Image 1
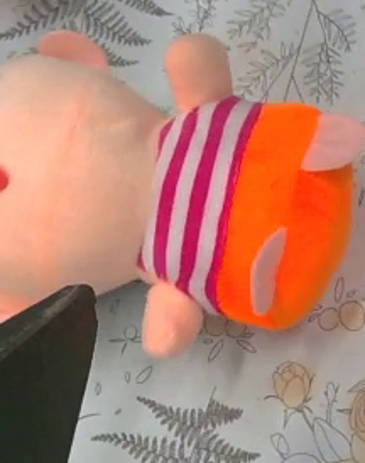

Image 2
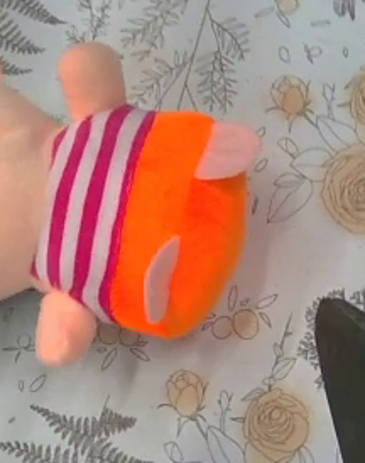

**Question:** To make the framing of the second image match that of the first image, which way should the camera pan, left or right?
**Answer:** left

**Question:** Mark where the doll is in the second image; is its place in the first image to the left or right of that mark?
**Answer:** right

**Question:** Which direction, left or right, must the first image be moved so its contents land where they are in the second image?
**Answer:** left

